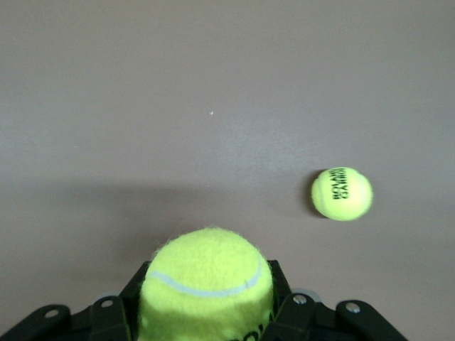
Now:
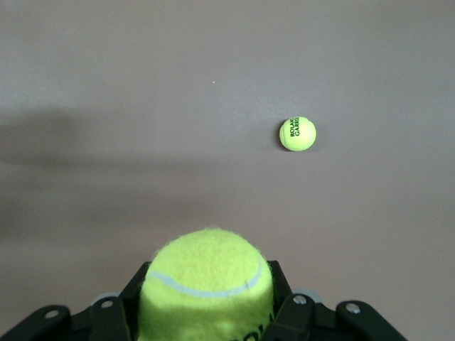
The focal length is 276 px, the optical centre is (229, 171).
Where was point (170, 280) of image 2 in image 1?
moved
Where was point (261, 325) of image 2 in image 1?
on the gripper
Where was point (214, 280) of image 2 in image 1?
moved
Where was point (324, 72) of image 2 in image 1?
[374, 102]
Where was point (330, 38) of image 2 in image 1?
[381, 56]
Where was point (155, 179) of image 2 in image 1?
[115, 259]
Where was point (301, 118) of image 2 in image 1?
[348, 171]
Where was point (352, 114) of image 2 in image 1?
[418, 164]
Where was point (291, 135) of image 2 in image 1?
[335, 197]
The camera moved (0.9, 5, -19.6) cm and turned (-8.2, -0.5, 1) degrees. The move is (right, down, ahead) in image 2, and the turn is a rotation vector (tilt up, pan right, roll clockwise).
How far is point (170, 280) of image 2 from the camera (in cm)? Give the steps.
In image 1: it moved, so can't triangulate
Estimated depth ≈ 11.3 cm
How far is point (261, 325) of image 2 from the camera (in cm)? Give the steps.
In image 1: it moves with the camera, so can't triangulate
Estimated depth ≈ 10.8 cm
